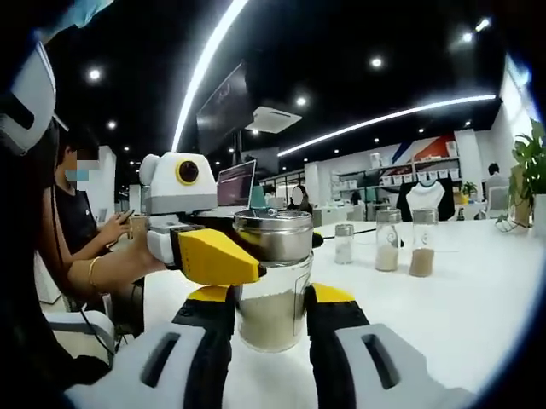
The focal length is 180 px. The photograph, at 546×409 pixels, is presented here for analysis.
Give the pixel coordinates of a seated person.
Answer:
(81,222)

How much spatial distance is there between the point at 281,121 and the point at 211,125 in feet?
8.762

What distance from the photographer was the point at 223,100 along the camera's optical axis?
0.811 metres

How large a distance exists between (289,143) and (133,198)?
5631 mm

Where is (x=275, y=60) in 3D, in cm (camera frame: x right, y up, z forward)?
(5.6, 202.8, 192.9)

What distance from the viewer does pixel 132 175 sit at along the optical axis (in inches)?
195.56

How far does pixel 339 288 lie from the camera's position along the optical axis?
0.874 feet

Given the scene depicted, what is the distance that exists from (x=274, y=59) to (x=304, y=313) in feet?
9.114

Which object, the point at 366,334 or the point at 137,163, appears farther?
the point at 137,163

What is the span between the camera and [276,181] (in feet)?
20.059

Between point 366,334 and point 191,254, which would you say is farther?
point 191,254

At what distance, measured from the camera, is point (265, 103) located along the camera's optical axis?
9.063ft

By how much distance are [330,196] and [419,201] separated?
4.779m

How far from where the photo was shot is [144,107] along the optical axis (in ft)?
7.914

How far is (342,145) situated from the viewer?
5.272 meters

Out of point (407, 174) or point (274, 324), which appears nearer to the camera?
point (274, 324)

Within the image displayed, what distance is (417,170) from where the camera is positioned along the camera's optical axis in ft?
11.684

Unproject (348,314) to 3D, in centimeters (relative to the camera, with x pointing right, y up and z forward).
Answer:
(3.7, -5.3, 6.9)
